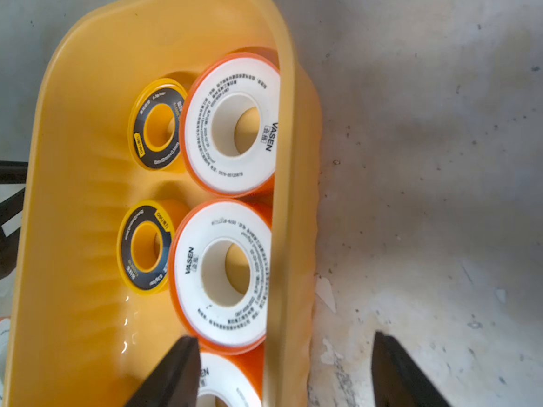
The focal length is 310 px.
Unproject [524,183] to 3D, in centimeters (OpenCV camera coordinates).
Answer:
(10.5, -0.8, 12.9)

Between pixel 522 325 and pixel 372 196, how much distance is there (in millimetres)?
75

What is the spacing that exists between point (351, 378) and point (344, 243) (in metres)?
0.061

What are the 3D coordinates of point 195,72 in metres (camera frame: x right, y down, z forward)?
(-0.048, -0.078, 0.193)

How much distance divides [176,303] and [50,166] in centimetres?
10.2

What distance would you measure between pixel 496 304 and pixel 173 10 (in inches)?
7.44

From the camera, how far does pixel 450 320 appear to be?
14.1 centimetres

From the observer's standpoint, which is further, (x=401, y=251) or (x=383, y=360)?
(x=401, y=251)

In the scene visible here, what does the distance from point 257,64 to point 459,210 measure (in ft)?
0.373

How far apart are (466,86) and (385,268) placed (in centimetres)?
8.6

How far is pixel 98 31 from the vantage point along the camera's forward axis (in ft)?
0.515

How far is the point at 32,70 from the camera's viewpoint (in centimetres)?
31.1

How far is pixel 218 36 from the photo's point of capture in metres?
0.157

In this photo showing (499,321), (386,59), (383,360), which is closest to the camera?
(383,360)

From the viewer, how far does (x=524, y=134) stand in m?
0.128

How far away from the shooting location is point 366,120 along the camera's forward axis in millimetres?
157

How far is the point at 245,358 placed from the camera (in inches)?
6.19

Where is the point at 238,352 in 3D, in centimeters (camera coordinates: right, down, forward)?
(-1.5, 6.5, 15.4)

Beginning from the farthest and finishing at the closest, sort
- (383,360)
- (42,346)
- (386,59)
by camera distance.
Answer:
(42,346) > (386,59) > (383,360)

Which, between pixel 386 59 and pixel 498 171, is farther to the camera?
pixel 386 59

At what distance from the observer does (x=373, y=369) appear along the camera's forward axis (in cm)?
8.8

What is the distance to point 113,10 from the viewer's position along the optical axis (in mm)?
149
